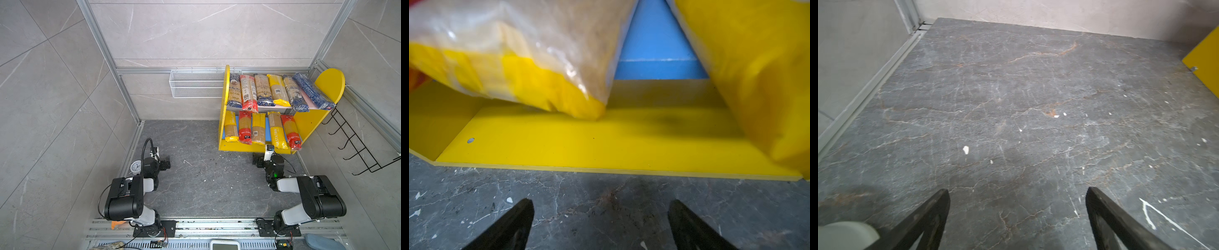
**Question:** From the camera, how far is the yellow lip located at <582, 147>?
**Answer:** around 205 mm

**Question:** Vertical offset of the yellow pack located at <745, 75> w.r.t. gripper axis, end-effector frame.
**Answer:** up 80 mm

**Question:** For alignment with the yellow pack located at <745, 75>, would you move the gripper left or right?
**Answer:** right

